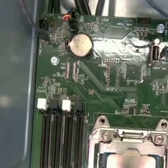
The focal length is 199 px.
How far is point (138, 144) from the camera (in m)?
0.175
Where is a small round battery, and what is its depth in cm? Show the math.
Pixel: (80, 46)
Edge pixels: (73, 35), (88, 57)
Span in pixels = sqrt((88 - 73)**2 + (57 - 35)**2) = 27 px
Actual span ~ 2.3 cm
Depth = focal length * actual span / span in pixels = 199 * 2.3 / 27 = 17.0 cm
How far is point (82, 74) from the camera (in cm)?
18.2
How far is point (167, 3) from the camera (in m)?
0.195
